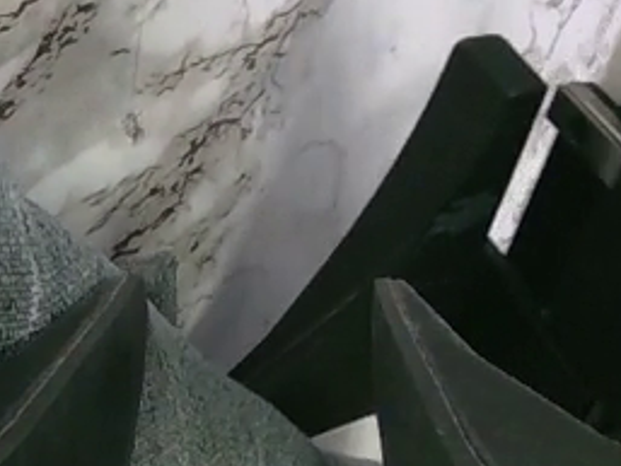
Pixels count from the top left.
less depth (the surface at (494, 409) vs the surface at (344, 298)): surface at (494, 409)
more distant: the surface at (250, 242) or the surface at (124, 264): surface at (250, 242)
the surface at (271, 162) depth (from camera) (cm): 23.9
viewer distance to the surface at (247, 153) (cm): 22.9
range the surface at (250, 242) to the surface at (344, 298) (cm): 4.1
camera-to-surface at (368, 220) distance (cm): 20.9
